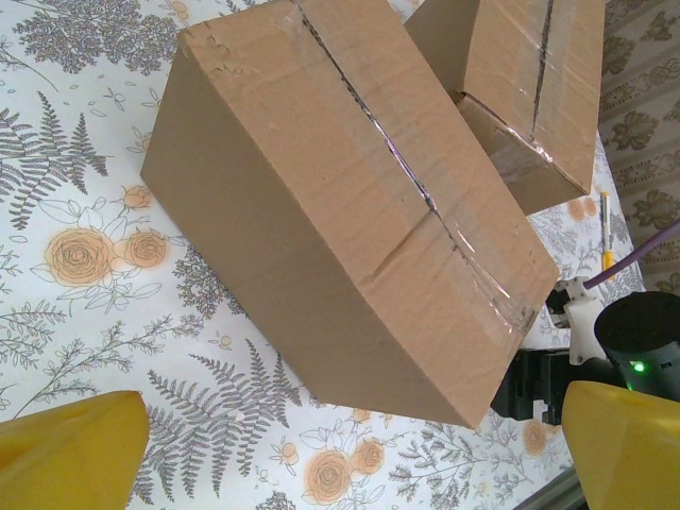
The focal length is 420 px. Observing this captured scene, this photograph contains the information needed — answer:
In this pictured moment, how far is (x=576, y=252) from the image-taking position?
1.907ft

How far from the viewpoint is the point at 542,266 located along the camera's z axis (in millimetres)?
270

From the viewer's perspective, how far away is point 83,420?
7.7 cm

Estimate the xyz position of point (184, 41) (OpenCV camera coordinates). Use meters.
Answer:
(-0.067, -0.090, 0.173)

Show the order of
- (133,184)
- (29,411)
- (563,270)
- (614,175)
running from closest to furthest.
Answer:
1. (29,411)
2. (133,184)
3. (563,270)
4. (614,175)

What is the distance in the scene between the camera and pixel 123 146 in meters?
0.31

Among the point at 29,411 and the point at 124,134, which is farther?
the point at 124,134

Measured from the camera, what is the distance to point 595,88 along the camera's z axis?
350mm

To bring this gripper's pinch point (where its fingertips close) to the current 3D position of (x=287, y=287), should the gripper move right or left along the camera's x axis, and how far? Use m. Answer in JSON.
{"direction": "left", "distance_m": 0.035}

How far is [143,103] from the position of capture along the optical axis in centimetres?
32.4

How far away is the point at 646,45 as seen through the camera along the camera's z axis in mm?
682

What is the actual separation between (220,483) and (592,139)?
15.28 inches

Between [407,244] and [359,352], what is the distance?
0.07 meters

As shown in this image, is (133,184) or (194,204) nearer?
(194,204)

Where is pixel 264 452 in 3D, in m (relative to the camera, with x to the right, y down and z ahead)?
(-0.061, 0.151, 0.316)

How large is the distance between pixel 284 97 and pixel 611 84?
0.77m

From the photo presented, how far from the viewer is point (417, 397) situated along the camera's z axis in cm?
22.2

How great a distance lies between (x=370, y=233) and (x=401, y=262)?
22mm

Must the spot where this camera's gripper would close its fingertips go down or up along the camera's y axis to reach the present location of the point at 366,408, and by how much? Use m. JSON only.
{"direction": "down", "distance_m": 0.070}

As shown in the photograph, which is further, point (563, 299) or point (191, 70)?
point (563, 299)

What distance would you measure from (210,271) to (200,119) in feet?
0.49

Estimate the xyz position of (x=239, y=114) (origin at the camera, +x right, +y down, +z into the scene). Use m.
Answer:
(-0.045, -0.061, 0.179)

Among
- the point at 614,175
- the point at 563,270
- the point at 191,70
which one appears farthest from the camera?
the point at 614,175

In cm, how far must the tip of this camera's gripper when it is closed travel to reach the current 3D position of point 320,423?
27.2

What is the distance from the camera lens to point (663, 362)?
25.3 centimetres

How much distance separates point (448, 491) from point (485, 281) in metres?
0.26

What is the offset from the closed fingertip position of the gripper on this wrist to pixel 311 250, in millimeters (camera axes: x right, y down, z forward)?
(-17, -37, 107)
